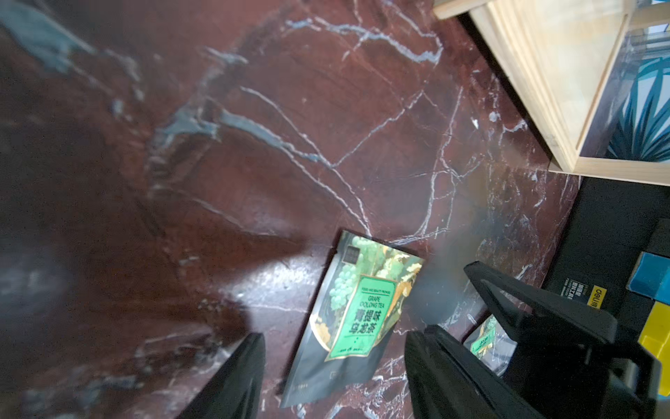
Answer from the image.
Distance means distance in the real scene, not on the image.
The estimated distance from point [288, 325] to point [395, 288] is 7.4 centimeters.
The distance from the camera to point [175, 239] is 7.7 centimeters.
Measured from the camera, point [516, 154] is 23.2 centimeters away.
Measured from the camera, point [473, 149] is 17.8 centimeters away.
